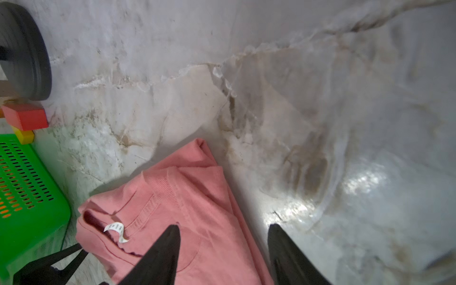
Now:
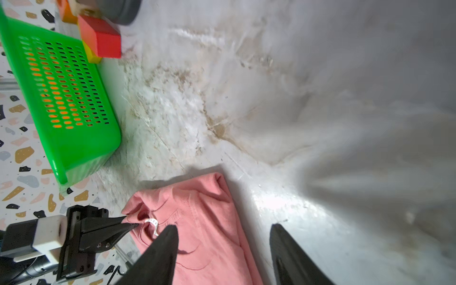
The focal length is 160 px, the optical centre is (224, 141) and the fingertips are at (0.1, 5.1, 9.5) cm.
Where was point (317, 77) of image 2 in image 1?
[149, 75]
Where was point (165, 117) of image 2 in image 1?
[92, 155]
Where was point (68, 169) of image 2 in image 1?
[11, 262]
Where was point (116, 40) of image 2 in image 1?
[40, 114]
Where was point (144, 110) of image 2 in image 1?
[77, 160]
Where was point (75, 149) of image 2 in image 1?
[18, 238]
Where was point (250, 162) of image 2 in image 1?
[149, 151]
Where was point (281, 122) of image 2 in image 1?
[149, 111]
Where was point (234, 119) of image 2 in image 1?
[129, 126]
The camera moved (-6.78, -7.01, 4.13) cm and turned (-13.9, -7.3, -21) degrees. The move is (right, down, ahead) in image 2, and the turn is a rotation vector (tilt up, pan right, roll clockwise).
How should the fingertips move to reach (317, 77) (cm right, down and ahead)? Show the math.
Same point in image 1: (149, 75)
Lens distortion: small
Corrected for the turn = (149, 75) rotated by (13.9, 7.3, 21) degrees = (201, 5)
Disparity in x = 201 - 317 = -116 px
Pixels from centre = 201 - 224 = -23 px
Depth = (focal length * move right - pixels from centre * move ahead) / disparity = (160 * (-6.78) - (-23) * 4.13) / (-116) = (-1084.8 - (-94.99)) / (-116) = -989.81 / (-116) = 8.5 cm
Right of the camera ≈ 5.0 cm
Down from the camera ≈ -3.2 cm
From the fingertips = (right, down, depth) - fingertips = (5.0, -3.2, 8.5) - (0.1, 5.1, 9.5) = (4.9, -8.3, -1.0) cm
Is that point where the fingertips would close? no
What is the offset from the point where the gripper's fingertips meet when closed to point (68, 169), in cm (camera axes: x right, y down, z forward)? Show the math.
Same point in image 1: (11, 262)
Lens distortion: small, but non-square pixels can throw off triangulation
Depth ≈ 22.5 cm
Right of the camera ≈ -22.1 cm
Down from the camera ≈ 3.7 cm
From the fingertips = (right, down, depth) - fingertips = (-22.1, 3.7, 22.5) - (0.1, 5.1, 9.5) = (-22.2, -1.4, 13.0) cm
Is that point where the fingertips would close? no
